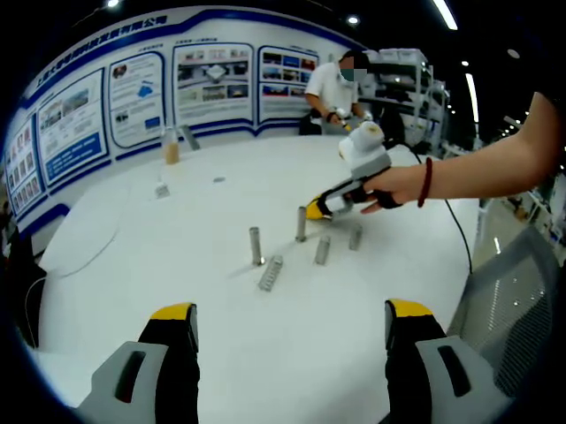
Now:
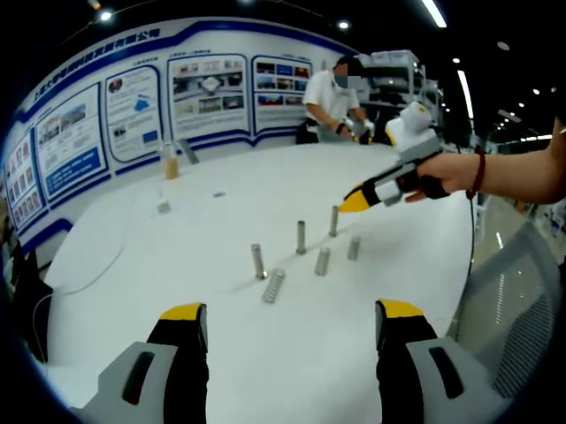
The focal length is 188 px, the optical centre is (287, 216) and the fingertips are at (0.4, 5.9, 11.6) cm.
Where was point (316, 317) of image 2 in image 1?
[314, 308]
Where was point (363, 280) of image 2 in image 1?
[363, 272]
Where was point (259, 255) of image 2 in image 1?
[257, 240]
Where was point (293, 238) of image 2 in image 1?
[293, 224]
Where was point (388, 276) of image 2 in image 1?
[389, 270]
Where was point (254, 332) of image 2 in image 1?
[249, 321]
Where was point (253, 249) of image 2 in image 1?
[251, 233]
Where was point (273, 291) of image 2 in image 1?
[270, 278]
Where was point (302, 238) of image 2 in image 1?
[303, 225]
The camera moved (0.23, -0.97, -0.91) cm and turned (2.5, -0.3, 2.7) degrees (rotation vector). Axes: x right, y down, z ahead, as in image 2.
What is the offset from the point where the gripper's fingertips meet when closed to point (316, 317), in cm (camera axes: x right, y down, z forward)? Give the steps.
Match in image 1: (314, 308)
Lens distortion: too large to triangulate
Depth ≈ 20.1 cm
Right of the camera ≈ 3.5 cm
Down from the camera ≈ 12.1 cm
Offset = (right, down, depth) − fingertips = (3.5, 12.1, 20.1) − (0.4, 5.9, 11.6) = (3.1, 6.2, 8.5) cm
If I closed now, would that point be between the fingertips? no
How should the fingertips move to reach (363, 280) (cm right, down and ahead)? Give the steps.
Match in image 1: (363, 272)
Lens distortion: small
Without the rotation = (363, 272) rotated by (-2.5, 0.3, -2.7) degrees = (368, 277)
Shift in x = 368 − 363 = 5 px, too small to triangulate
Depth ≈ 24.6 cm
Right of the camera ≈ 11.0 cm
Down from the camera ≈ 9.3 cm
Offset = (right, down, depth) − fingertips = (11.0, 9.3, 24.6) − (0.4, 5.9, 11.6) = (10.6, 3.4, 13.0) cm
If I closed now, would that point be between the fingertips? no
